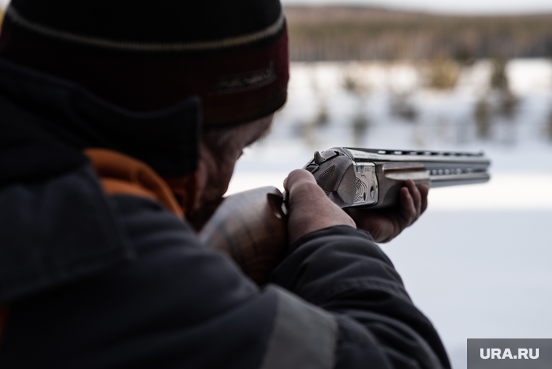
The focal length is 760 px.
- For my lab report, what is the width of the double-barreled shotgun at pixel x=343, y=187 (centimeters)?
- Approx. 6.8 centimeters.
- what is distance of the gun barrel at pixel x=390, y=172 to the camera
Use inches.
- Approx. 38.2 inches.
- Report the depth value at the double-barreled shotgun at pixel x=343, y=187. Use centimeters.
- Approx. 87.1 centimeters.
